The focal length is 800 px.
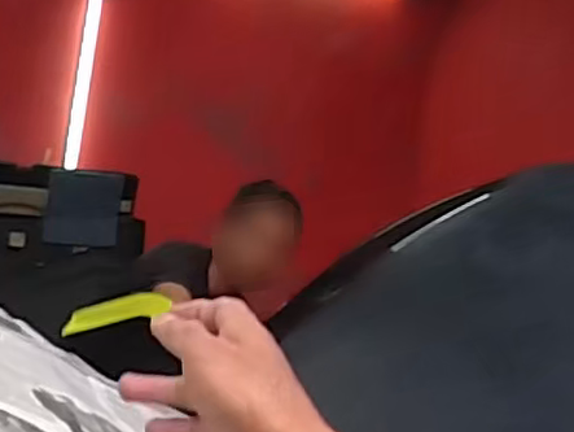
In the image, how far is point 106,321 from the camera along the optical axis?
22.07 inches

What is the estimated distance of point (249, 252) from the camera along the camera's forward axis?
1.923 metres

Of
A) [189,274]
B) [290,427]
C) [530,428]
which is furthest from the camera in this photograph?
[189,274]

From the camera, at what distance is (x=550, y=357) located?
1.344 meters

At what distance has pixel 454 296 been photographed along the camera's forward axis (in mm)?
1594

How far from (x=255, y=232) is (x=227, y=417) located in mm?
1512

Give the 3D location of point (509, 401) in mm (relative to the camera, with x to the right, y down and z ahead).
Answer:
(385, 320, 1410)

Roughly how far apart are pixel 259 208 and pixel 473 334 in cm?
64.1

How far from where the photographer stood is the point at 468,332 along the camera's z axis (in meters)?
1.530

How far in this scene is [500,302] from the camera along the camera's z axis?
1516mm

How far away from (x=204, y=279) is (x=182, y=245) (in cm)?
9.9

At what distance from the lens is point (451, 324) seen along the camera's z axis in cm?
156.4

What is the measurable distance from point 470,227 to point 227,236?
23.02 inches

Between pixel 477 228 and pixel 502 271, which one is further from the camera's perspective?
pixel 477 228

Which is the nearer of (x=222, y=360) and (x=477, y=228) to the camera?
(x=222, y=360)

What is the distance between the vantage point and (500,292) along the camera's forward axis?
1521mm

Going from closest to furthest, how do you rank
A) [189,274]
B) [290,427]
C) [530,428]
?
[290,427] < [530,428] < [189,274]

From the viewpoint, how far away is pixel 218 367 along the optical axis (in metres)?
0.426

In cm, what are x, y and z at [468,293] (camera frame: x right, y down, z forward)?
(35.0, 15.0, 157.3)

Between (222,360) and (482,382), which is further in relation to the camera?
(482,382)

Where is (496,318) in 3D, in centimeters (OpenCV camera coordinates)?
(38.8, 19.0, 150.8)

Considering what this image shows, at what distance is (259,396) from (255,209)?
60.85 inches

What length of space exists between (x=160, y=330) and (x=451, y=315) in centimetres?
116.9
